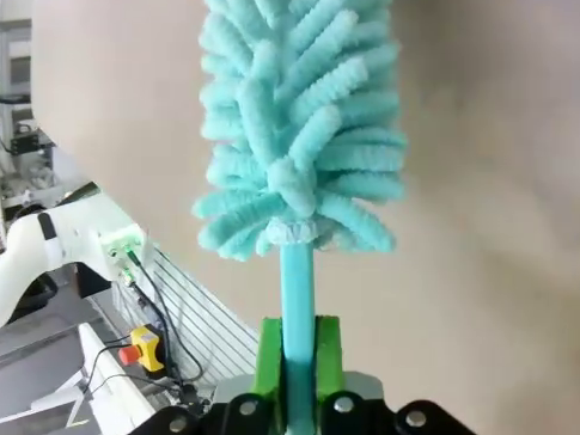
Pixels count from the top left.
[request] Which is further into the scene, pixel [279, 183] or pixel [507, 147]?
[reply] For pixel [279, 183] versus pixel [507, 147], the deeper object is pixel [507, 147].
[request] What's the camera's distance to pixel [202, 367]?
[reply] The scene depth at pixel [202, 367] is 78.7 cm.
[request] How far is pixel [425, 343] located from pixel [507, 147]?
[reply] Taking depth into account, pixel [425, 343] and pixel [507, 147] are 13.8 cm apart.
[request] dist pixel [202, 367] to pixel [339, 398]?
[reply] distance from pixel [202, 367] to pixel [339, 398] is roughly 74.9 cm
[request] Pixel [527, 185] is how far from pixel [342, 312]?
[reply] The straight-line distance between pixel [342, 312] and pixel [527, 185] is 16.6 cm.
